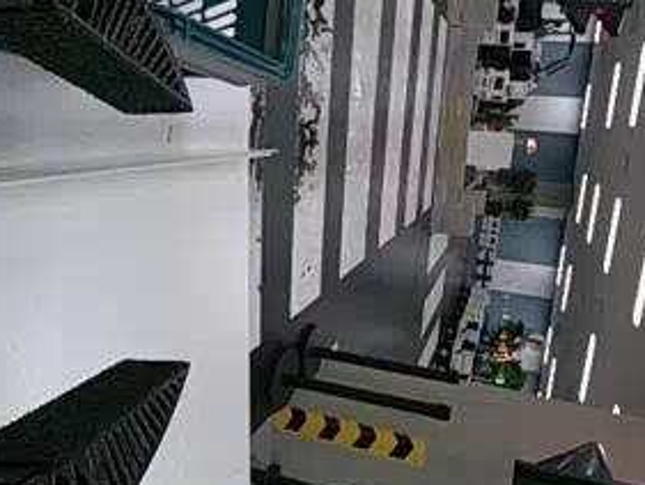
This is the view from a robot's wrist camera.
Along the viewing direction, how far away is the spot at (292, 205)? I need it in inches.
The camera is 98.6in from the spot at (292, 205).

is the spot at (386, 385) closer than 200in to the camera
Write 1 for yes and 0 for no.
1

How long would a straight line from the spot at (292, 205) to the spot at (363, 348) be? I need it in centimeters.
~206.0cm

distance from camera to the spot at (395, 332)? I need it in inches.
Roughly 210.8in.

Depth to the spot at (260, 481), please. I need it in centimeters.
About 177.6cm.

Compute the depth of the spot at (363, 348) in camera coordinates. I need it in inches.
Close to 165.0in.

